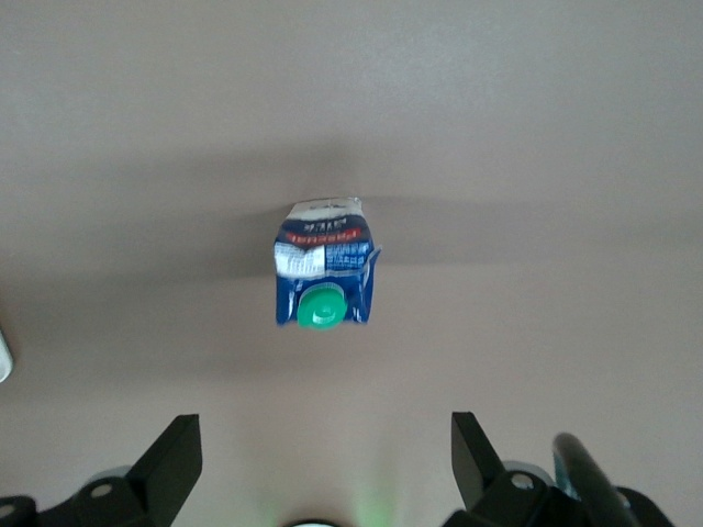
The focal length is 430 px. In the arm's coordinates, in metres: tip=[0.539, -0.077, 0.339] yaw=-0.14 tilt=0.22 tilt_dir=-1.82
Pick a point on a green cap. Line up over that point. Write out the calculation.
Green cap: pixel (323, 302)
Going straight down, the gripper lands at: (341, 283)
Gap right in the picture ~ -0.012 m
Gap up in the picture ~ -0.011 m
Picture right, in the arm's axes = (cos(yaw), sin(yaw)) = (cos(-0.14), sin(-0.14)) = (0.990, -0.140)
Picture up, in the arm's axes = (-sin(yaw), cos(yaw)) = (0.140, 0.990)
Move = gap right * picture right + gap up * picture up = -0.012 * (0.990, -0.140) + (-0.011) * (0.140, 0.990) = (-0.013, -0.009) m
Target = tip + move = (0.539, -0.077) + (-0.013, -0.009) = (0.526, -0.086) m
Length of the move = sqrt((-0.013)**2 + (-0.009)**2) = 0.016 m
Lined up before moving (within 0.02 m)? 0.016 < 0.02, so yes
